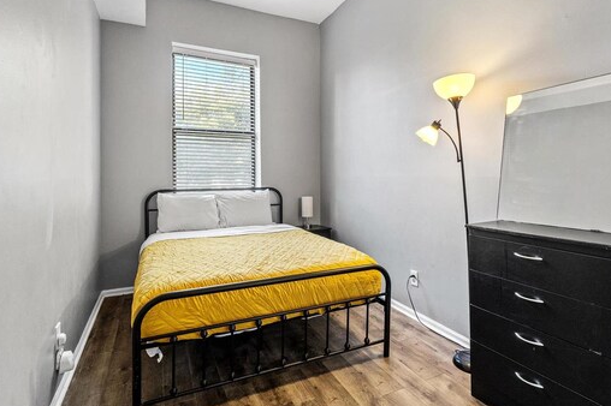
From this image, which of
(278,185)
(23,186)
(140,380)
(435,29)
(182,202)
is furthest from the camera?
(278,185)

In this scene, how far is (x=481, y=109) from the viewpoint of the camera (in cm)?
215

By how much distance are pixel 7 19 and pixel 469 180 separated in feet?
7.98

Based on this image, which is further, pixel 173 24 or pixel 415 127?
pixel 173 24

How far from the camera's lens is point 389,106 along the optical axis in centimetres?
300

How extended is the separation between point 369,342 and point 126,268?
2495 mm

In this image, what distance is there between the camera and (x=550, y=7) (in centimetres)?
174

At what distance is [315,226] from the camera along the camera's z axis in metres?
4.06

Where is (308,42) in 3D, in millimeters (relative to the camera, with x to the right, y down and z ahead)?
(40, -1981, 4126)

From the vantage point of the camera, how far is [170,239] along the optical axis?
2953mm

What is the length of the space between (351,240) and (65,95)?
273 centimetres

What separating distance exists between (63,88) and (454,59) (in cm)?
245

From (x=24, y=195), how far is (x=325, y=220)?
3.15 metres

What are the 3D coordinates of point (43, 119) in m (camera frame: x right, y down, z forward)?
(-1.18, -0.38, 1.55)

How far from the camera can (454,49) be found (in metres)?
2.33

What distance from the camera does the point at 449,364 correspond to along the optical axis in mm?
2131

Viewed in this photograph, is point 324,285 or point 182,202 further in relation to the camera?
point 182,202

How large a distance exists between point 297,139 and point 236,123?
747mm

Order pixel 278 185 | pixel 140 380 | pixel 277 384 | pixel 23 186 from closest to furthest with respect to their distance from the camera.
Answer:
pixel 23 186 < pixel 140 380 < pixel 277 384 < pixel 278 185

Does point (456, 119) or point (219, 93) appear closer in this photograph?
point (456, 119)

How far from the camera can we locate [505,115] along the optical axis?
199cm

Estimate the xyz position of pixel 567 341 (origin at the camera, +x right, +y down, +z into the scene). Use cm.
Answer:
(106, 56, 139)

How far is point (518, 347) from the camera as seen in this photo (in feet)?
5.18
